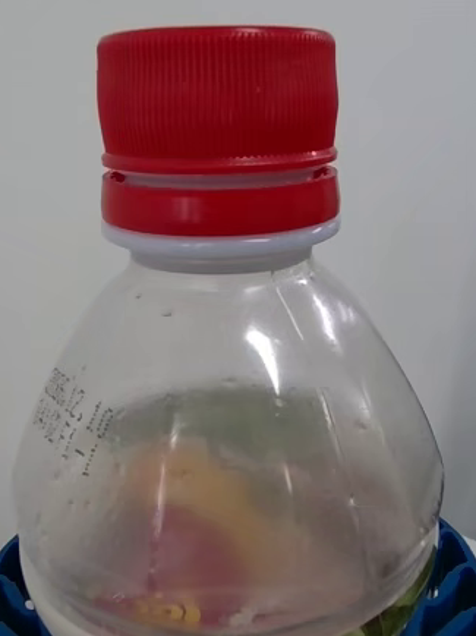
**When you look at this picture and think about how far things are from the camera, which would you say is nearer, the surface at (434, 409) or the surface at (374, 273)?**
surface at (374, 273)

**Depth-wise, which is further back, the surface at (435, 270) or the surface at (50, 188)?**
surface at (435, 270)

**closer one? the surface at (422, 144) / the surface at (435, 364)**
surface at (422, 144)

**Using depth, how far is the surface at (50, 188) from the surface at (435, 270)? Report lengths in centimetres. Digits only.**
48.8

**Determine the distance from the surface at (422, 144) to the surface at (434, 409). Report lengths in centimetres. Digits only.**
34.4

